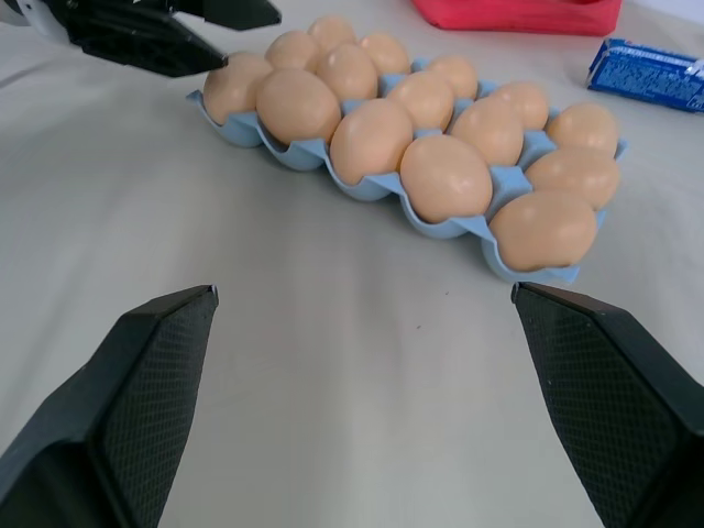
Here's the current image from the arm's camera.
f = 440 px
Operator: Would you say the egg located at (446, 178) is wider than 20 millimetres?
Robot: yep
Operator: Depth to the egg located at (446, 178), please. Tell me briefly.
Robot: In this image, the depth of the egg located at (446, 178) is roughly 0.207 metres.
